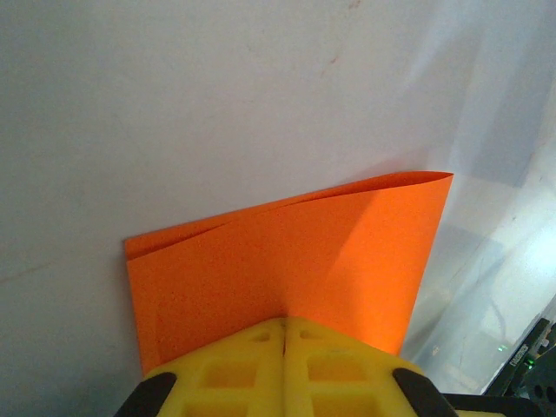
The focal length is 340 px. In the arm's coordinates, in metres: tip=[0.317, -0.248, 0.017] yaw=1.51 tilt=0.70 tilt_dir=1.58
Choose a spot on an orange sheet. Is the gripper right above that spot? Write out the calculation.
Orange sheet: at (333, 256)
Spot straight below the gripper: (281, 332)
Offset right in the picture ≈ 0.017 m
Offset up in the picture ≈ 0.018 m
Picture right, in the arm's axes = (cos(yaw), sin(yaw)) = (cos(1.51), sin(1.51)) = (0.061, 0.998)
Picture up, in the arm's axes = (-sin(yaw), cos(yaw)) = (-0.998, 0.061)
Move = offset right × picture right + offset up × picture up = 0.017 × (0.061, 0.998) + 0.018 × (-0.998, 0.061) = (-0.017, 0.018) m
Goal = tip + move = (0.317, -0.248) + (-0.017, 0.018) = (0.300, -0.230) m
Distance to move = √((-0.017)² + 0.018²) = 0.025 m
Lined up (within 0.02 m)? 0.025 ≥ 0.02, so no
